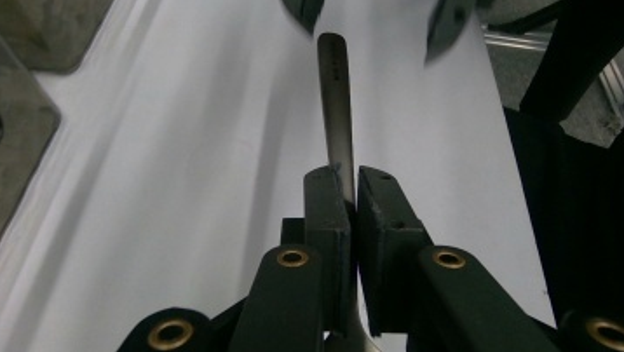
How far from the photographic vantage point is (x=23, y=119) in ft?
0.587

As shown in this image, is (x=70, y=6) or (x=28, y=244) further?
(x=70, y=6)

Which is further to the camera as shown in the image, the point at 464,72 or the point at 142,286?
the point at 464,72

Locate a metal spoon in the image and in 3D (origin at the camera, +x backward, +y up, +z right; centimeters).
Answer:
(335, 103), at (-11.8, 2.3, 0.7)

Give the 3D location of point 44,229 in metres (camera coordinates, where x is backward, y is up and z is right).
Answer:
(-0.178, -0.025, -0.127)

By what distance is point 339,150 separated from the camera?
0.107m

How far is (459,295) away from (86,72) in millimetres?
247

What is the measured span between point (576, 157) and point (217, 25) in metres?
0.300

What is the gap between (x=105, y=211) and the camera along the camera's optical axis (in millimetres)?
185

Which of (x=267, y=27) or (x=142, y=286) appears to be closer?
(x=142, y=286)

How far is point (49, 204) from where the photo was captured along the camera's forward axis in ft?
0.606

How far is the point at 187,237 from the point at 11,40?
14.5 centimetres

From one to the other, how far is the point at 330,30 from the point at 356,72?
42mm

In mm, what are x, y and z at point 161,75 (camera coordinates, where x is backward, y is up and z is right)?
(-232, 62, -93)

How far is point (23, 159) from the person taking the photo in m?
0.181

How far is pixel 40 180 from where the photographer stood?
19.1cm

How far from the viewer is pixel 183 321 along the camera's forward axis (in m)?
0.058

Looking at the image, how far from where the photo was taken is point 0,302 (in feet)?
0.529
